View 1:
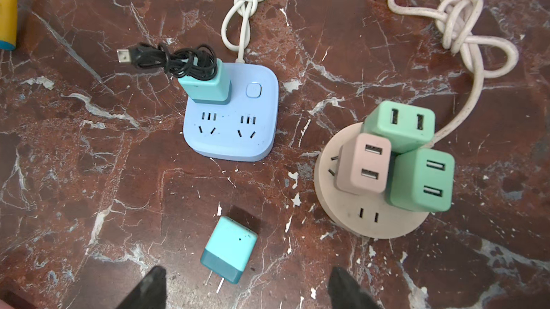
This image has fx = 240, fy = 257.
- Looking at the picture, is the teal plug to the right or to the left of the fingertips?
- right
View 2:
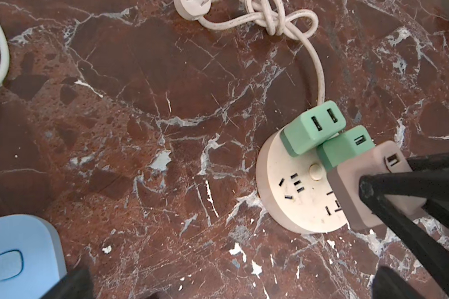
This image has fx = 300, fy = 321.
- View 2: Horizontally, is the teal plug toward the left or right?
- right
